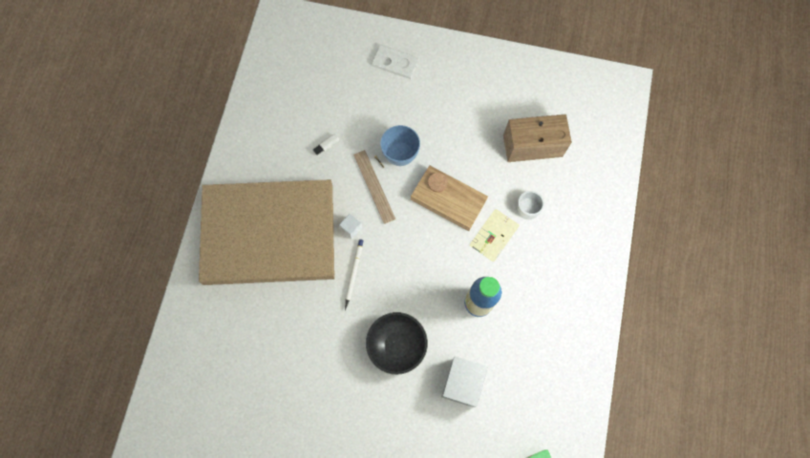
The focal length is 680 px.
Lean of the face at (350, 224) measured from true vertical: 89 deg
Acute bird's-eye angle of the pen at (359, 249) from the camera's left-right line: 79 deg
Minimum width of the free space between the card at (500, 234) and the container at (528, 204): 13 millimetres
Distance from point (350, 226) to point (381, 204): 76 millimetres
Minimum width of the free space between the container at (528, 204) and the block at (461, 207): 53 millimetres
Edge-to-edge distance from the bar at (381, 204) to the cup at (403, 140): 30 millimetres
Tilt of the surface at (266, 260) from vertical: 90 deg
